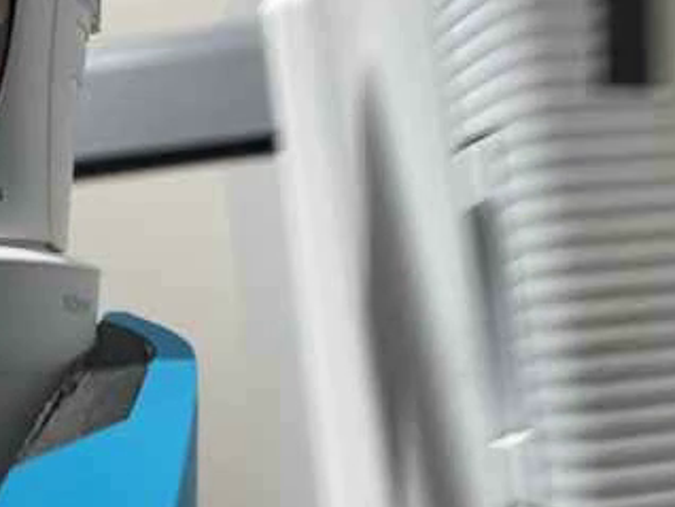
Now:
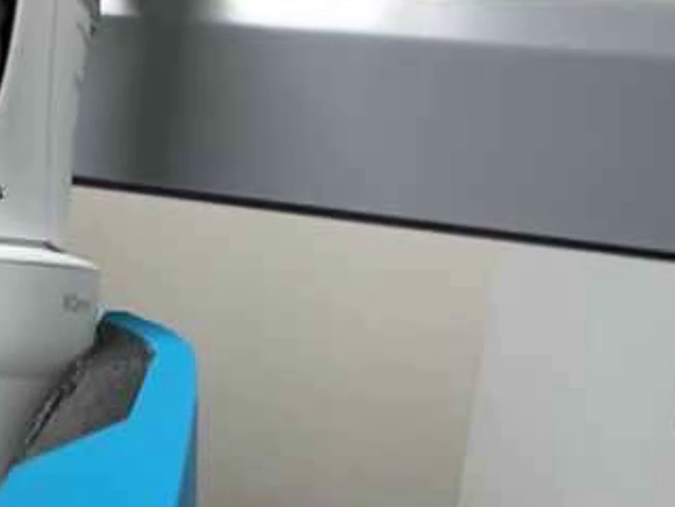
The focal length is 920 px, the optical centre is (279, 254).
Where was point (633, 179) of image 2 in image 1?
[236, 112]
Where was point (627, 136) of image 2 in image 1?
[228, 92]
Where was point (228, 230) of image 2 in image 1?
hidden
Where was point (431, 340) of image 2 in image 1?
[232, 460]
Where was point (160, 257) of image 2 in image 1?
out of view
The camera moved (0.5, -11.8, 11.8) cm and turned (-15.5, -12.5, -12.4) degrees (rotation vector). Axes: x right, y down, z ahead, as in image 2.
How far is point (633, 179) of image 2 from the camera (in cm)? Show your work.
Match in image 1: (236, 112)
Lens distortion: small
Without the rotation = (236, 112) rotated by (15.5, 12.5, 12.4) degrees = (507, -149)
Parallax in y = -149 - 179 = -328 px
Pixels from centre = -149 - 254 = -403 px
Depth = (focal length * move down - pixels from centre * move ahead) / parallax = (920 * (-11.8) - (-403) * 11.8) / (-328) = (-10856 - (-4755.4)) / (-328) = -6100.6 / (-328) = 18.6 cm
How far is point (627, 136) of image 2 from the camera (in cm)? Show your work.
Match in image 1: (228, 92)
Lens distortion: small
Without the rotation = (228, 92) rotated by (15.5, 12.5, 12.4) degrees = (504, -174)
Parallax in y = -174 - 136 = -310 px
Pixels from centre = -174 - 254 = -428 px
Depth = (focal length * move down - pixels from centre * move ahead) / parallax = (920 * (-11.8) - (-428) * 11.8) / (-310) = (-10856 - (-5050.4)) / (-310) = -5805.6 / (-310) = 18.7 cm
